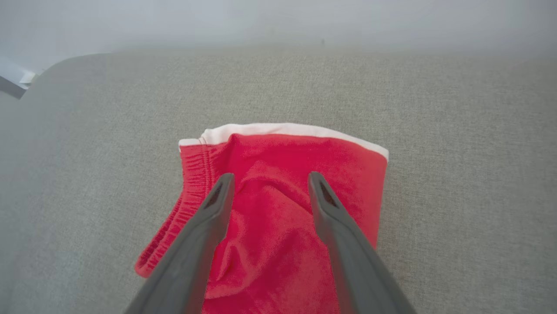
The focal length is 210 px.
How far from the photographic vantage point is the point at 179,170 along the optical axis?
20.9 centimetres

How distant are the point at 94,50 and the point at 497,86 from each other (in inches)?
30.97

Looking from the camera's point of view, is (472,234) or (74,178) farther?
(74,178)

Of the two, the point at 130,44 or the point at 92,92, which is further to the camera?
the point at 130,44

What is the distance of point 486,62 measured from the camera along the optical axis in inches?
8.07

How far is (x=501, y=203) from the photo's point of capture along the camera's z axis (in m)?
0.151

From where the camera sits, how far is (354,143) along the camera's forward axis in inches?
6.41

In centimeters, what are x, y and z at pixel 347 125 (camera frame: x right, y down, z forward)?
(6.4, -4.6, 19.9)

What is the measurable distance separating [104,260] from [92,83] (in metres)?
0.267

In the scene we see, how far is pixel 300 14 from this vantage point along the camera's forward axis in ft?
1.115

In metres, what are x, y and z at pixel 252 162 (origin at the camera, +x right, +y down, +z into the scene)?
(-0.020, -0.009, 0.165)

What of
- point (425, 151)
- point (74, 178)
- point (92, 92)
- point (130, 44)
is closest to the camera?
point (425, 151)

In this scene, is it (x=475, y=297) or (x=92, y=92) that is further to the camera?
(x=92, y=92)

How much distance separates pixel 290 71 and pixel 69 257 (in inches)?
12.12

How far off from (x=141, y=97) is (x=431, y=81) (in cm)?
33.1

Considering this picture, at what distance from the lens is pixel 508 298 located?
0.426 feet

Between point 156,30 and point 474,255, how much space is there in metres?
0.597

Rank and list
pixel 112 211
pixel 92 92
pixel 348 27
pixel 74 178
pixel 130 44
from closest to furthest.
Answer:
pixel 112 211 < pixel 74 178 < pixel 92 92 < pixel 348 27 < pixel 130 44

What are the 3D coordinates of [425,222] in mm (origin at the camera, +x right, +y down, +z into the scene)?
(109, 36, 155)

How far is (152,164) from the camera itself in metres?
0.219

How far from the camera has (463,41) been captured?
12.29 inches

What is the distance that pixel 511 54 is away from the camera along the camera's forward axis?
1.005 ft

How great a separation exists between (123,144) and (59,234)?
0.117 metres
